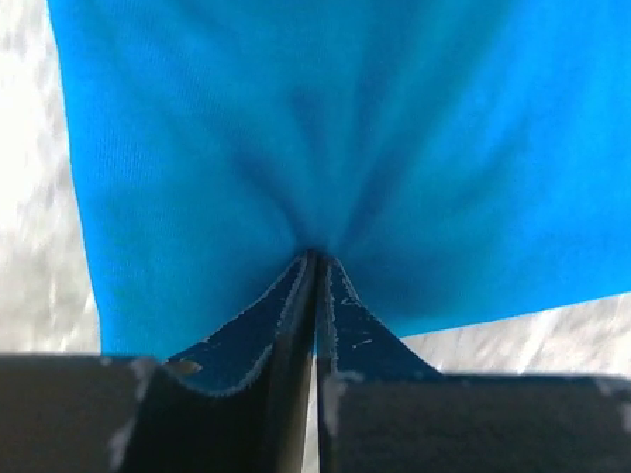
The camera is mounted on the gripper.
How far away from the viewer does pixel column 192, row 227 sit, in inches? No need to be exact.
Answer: 5 in.
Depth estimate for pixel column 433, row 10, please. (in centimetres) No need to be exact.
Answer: 12 cm.
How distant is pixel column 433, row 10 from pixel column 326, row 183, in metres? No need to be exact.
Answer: 0.05 m.
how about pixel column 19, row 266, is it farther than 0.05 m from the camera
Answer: Yes.
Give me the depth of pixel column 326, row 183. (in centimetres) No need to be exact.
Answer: 14 cm.
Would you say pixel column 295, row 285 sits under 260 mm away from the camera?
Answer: Yes.
